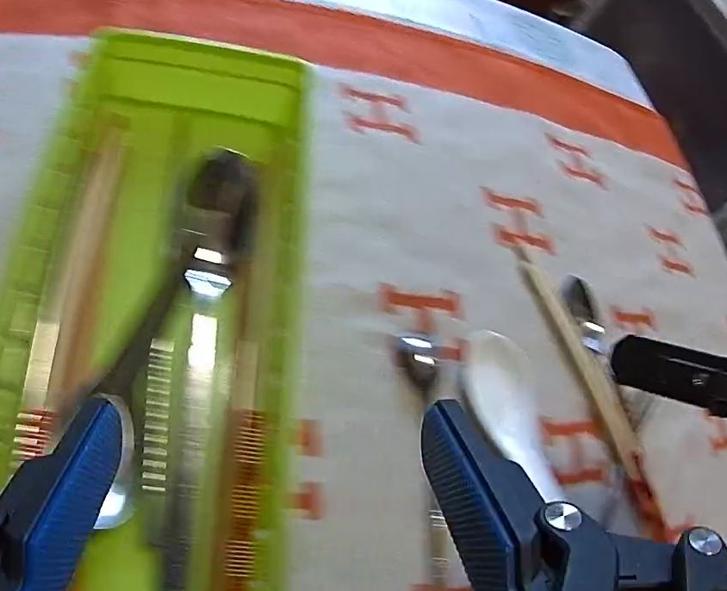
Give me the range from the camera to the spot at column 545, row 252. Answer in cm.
33.4 cm

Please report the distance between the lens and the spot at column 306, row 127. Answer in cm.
24.4 cm

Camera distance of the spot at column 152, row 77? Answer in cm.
25.9 cm

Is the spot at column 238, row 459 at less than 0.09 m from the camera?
No

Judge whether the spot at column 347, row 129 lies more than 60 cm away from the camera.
No

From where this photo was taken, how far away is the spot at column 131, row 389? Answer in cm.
20.6 cm

